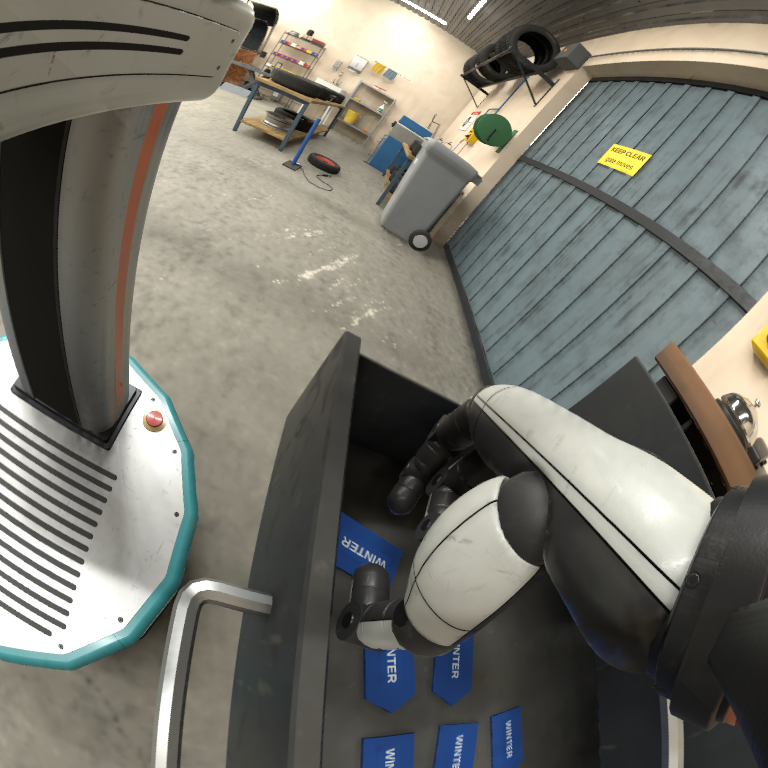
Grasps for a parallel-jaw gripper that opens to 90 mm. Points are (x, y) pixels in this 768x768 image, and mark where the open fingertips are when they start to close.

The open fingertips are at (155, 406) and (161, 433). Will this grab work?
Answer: Yes

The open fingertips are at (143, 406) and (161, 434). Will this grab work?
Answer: No

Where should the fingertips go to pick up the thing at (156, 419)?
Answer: [[154, 404], [154, 436]]

